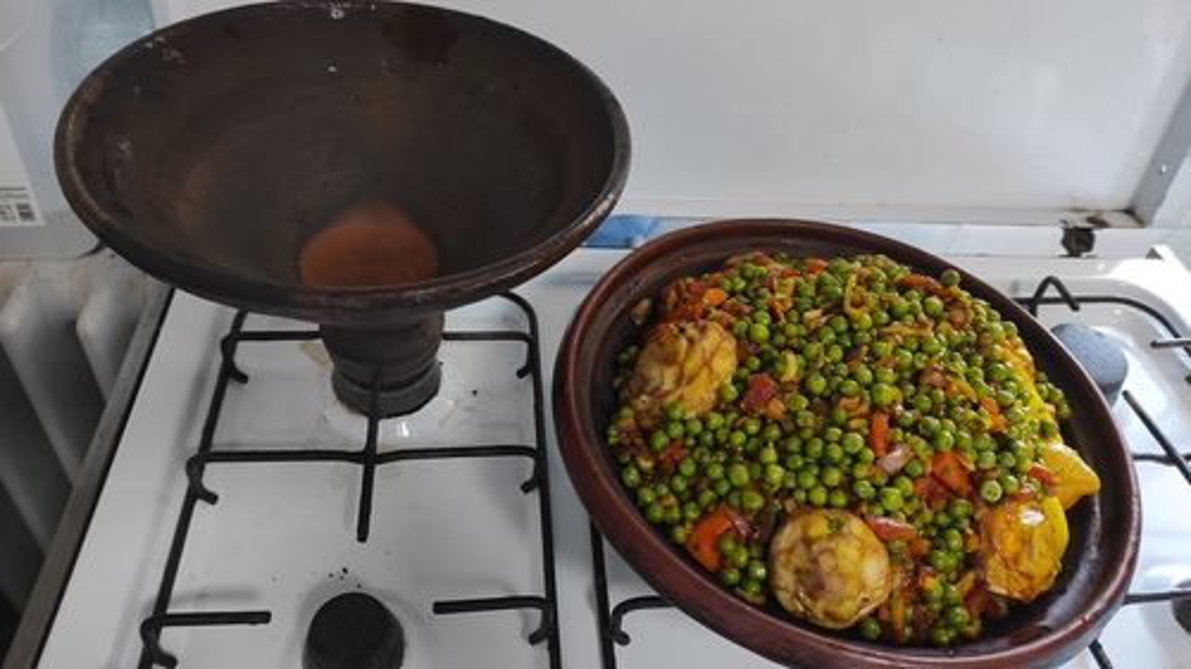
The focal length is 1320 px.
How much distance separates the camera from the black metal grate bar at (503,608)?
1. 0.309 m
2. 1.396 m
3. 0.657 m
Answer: 3.
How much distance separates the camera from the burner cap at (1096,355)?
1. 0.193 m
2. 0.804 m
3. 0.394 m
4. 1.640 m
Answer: 2.
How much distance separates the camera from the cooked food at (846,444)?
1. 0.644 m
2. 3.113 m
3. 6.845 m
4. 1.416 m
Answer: 1.
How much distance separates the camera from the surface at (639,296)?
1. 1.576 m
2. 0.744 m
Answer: 2.
